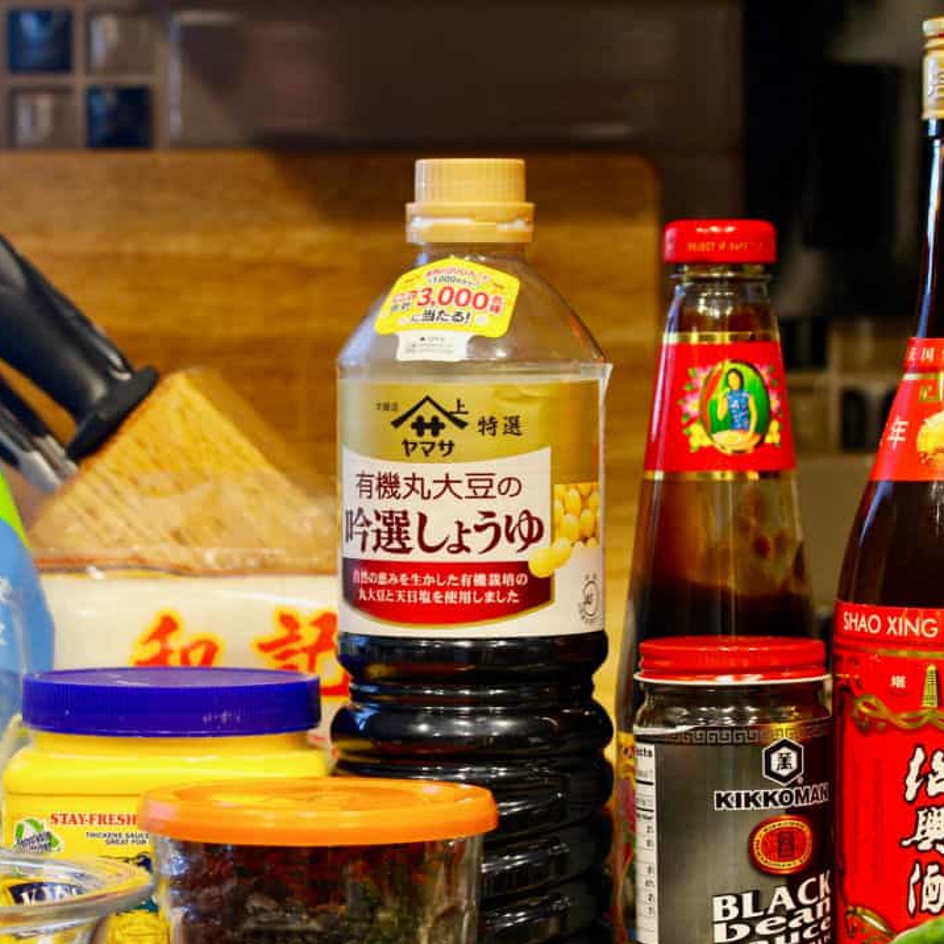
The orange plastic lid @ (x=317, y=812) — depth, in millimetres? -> 894
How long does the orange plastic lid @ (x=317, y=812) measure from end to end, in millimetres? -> 97
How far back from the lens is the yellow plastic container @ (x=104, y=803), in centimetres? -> 95.5
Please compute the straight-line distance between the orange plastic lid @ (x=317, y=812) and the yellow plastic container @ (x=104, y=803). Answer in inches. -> 3.5
